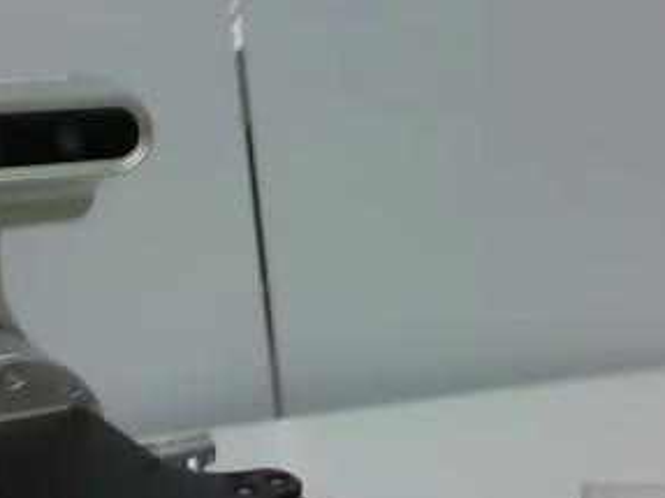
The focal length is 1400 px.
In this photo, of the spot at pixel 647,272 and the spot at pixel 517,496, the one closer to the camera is the spot at pixel 517,496.
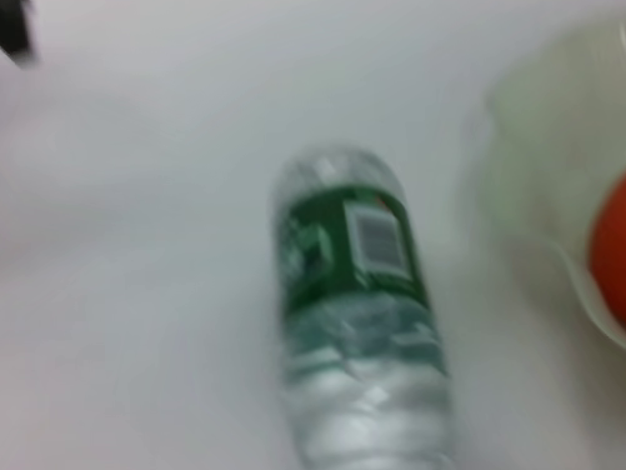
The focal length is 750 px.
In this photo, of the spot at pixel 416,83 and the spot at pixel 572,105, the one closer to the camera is the spot at pixel 572,105.
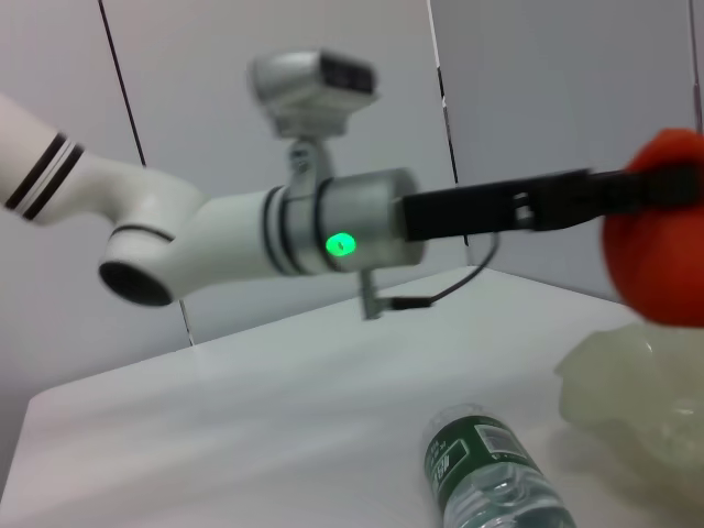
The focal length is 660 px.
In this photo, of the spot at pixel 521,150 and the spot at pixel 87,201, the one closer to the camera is the spot at pixel 87,201.
